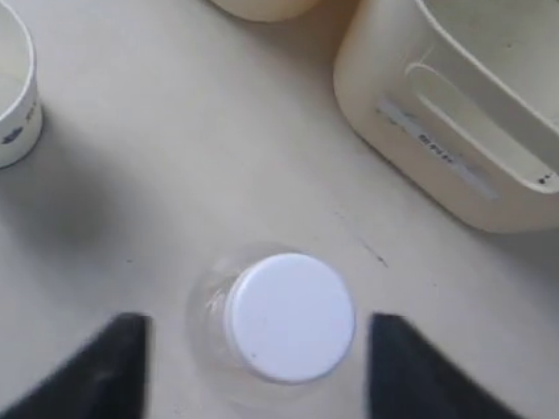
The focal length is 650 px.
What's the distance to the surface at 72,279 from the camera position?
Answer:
339mm
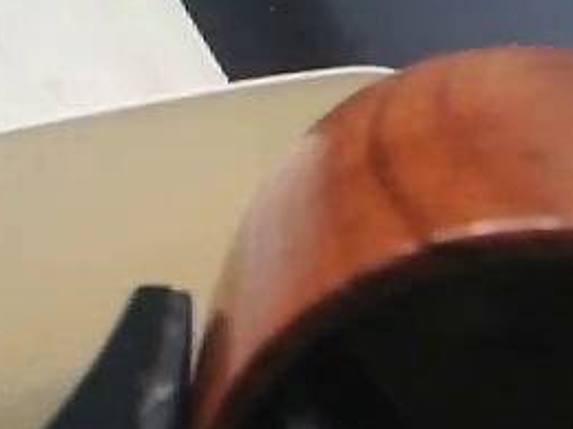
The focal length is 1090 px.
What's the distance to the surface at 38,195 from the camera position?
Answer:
316mm
